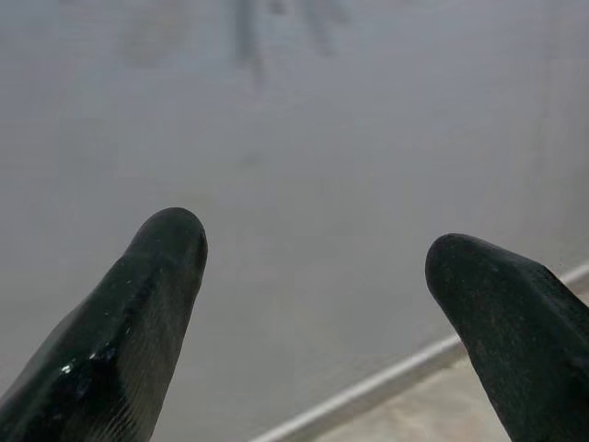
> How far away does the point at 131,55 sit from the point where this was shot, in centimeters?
36.8
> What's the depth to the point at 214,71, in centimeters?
40.5
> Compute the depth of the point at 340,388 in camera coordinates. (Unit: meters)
0.843
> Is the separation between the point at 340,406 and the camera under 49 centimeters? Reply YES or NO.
NO
